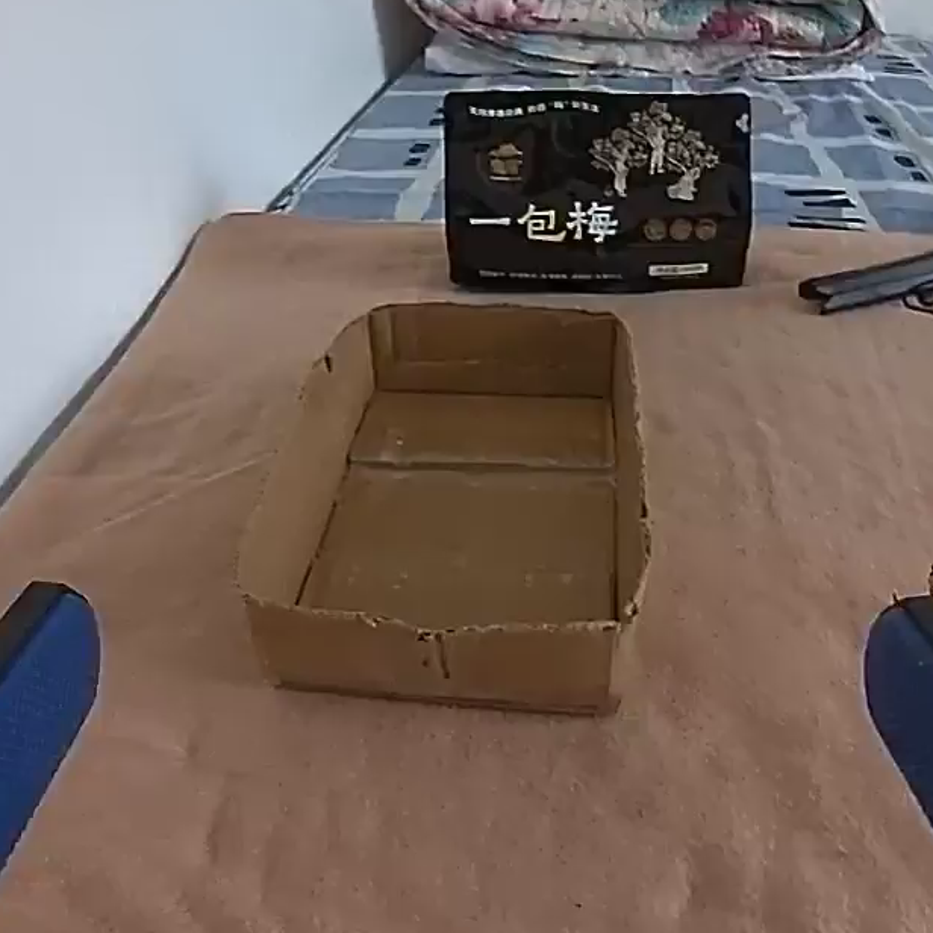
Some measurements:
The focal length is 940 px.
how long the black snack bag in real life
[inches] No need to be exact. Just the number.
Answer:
9
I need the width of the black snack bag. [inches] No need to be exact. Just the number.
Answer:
6
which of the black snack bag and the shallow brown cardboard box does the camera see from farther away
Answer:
black snack bag
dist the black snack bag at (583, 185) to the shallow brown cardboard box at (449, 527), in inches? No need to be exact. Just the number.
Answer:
12
